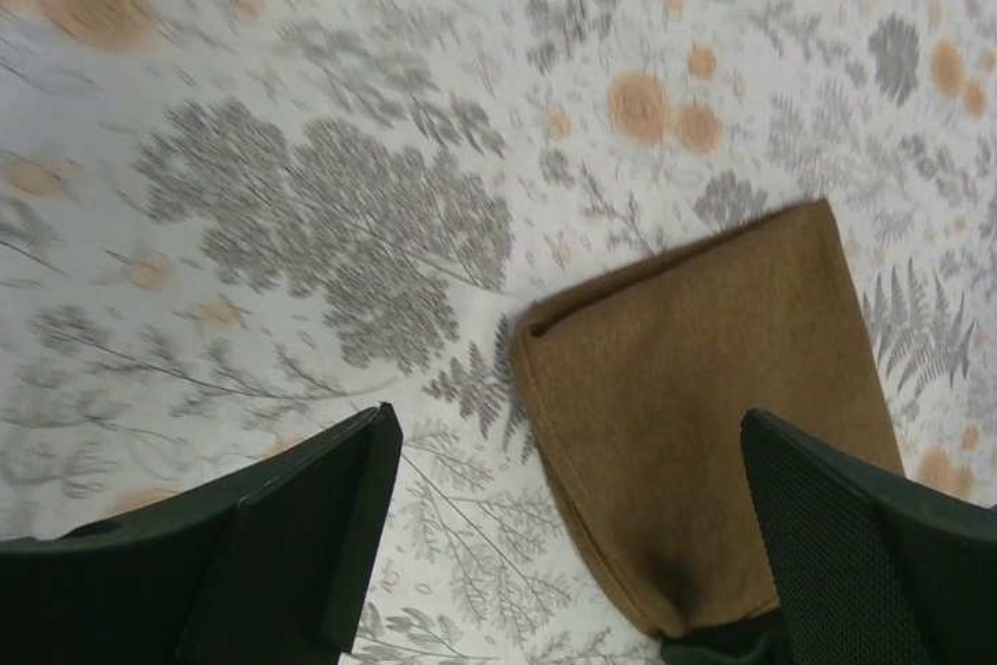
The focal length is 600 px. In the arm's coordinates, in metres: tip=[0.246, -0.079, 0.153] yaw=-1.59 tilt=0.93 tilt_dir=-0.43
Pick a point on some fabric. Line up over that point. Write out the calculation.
Fabric: pixel (716, 331)
Going straight down, the gripper lands at: (422, 365)
Error right in the image: about 0.165 m
Error up in the image: about 0.013 m
Image right, in the arm's axes = (cos(yaw), sin(yaw)) = (cos(-1.59), sin(-1.59)) = (-0.019, -1.000)
Image up, in the arm's axes = (-sin(yaw), cos(yaw)) = (1.000, -0.019)
Move = error right * image right + error up * image up = 0.165 * (-0.019, -1.000) + 0.013 * (1.000, -0.019) = (0.010, -0.165) m
Target = tip + move = (0.246, -0.079) + (0.010, -0.165) = (0.256, -0.244) m
Distance to move = sqrt(0.010^2 + (-0.165)^2) = 0.165 m
Lined up already (within 0.02 m)? 0.165 >= 0.02, so no
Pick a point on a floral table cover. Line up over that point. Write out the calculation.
Floral table cover: pixel (305, 179)
Going straight down, the gripper lands at: (422, 365)
Error right in the image: about -0.050 m
Error up in the image: about 0.081 m
Image right, in the arm's axes = (cos(yaw), sin(yaw)) = (cos(-1.59), sin(-1.59)) = (-0.019, -1.000)
Image up, in the arm's axes = (-sin(yaw), cos(yaw)) = (1.000, -0.019)
Move = error right * image right + error up * image up = -0.050 * (-0.019, -1.000) + 0.081 * (1.000, -0.019) = (0.082, 0.048) m
Target = tip + move = (0.246, -0.079) + (0.082, 0.048) = (0.328, -0.031) m
Distance to move = sqrt(0.082^2 + 0.048^2) = 0.095 m
Lined up already (within 0.02 m)? 0.095 >= 0.02, so no
